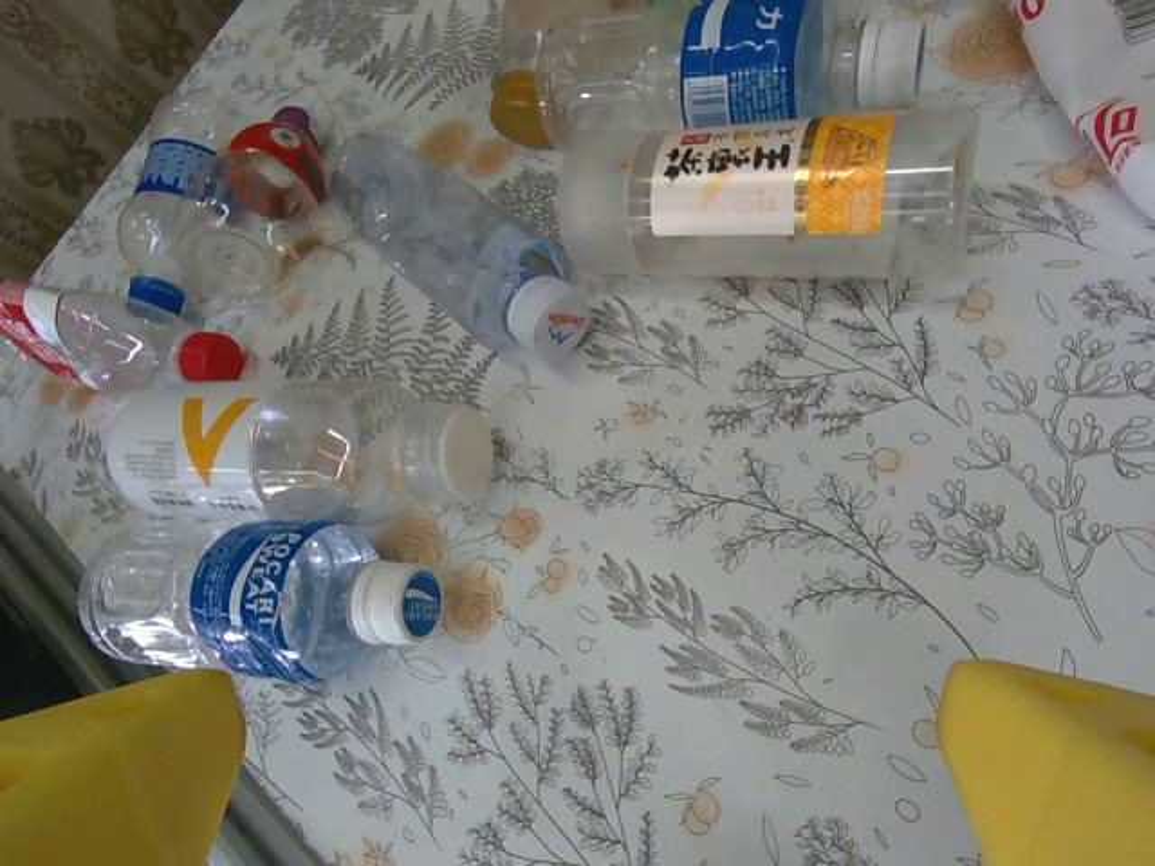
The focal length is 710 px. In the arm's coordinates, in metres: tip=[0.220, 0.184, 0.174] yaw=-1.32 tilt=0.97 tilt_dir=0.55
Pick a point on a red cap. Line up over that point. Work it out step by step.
Red cap: pixel (210, 356)
Spot straight below the gripper: (788, 750)
Error right in the picture ≈ -0.279 m
Error up in the picture ≈ 0.210 m
Picture right, in the arm's axes = (cos(yaw), sin(yaw)) = (cos(-1.32), sin(-1.32)) = (0.248, -0.969)
Picture up, in the arm's axes = (-sin(yaw), cos(yaw)) = (0.969, 0.248)
Move = error right × picture right + error up × picture up = -0.279 × (0.248, -0.969) + 0.210 × (0.969, 0.248) = (0.134, 0.322) m
Goal = tip + move = (0.220, 0.184) + (0.134, 0.322) = (0.354, 0.506) m
Distance to move = √(0.134² + 0.322²) = 0.349 m
Lined up before the move (within 0.02 m)? 0.349 ≥ 0.02, so no
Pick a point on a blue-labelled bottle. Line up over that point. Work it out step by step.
Blue-labelled bottle: pixel (278, 599)
Spot straight below the gripper: (788, 750)
Error right in the picture ≈ -0.165 m
Error up in the picture ≈ 0.055 m
Picture right, in the arm's axes = (cos(yaw), sin(yaw)) = (cos(-1.32), sin(-1.32)) = (0.248, -0.969)
Picture up, in the arm's axes = (-sin(yaw), cos(yaw)) = (0.969, 0.248)
Move = error right × picture right + error up × picture up = -0.165 × (0.248, -0.969) + 0.055 × (0.969, 0.248) = (0.012, 0.174) m
Goal = tip + move = (0.220, 0.184) + (0.012, 0.174) = (0.232, 0.358) m
Distance to move = √(0.012² + 0.174²) = 0.174 m
Lined up before the move (within 0.02 m)? 0.174 ≥ 0.02, so no
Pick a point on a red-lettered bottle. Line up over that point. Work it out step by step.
Red-lettered bottle: pixel (110, 343)
Spot straight below the gripper: (788, 750)
Error right in the picture ≈ -0.349 m
Error up in the picture ≈ 0.229 m
Picture right, in the arm's axes = (cos(yaw), sin(yaw)) = (cos(-1.32), sin(-1.32)) = (0.248, -0.969)
Picture up, in the arm's axes = (-sin(yaw), cos(yaw)) = (0.969, 0.248)
Move = error right × picture right + error up × picture up = -0.349 × (0.248, -0.969) + 0.229 × (0.969, 0.248) = (0.135, 0.395) m
Goal = tip + move = (0.220, 0.184) + (0.135, 0.395) = (0.355, 0.579) m
Distance to move = √(0.135² + 0.395²) = 0.417 m
Lined up before the move (within 0.02 m)? 0.417 ≥ 0.02, so no
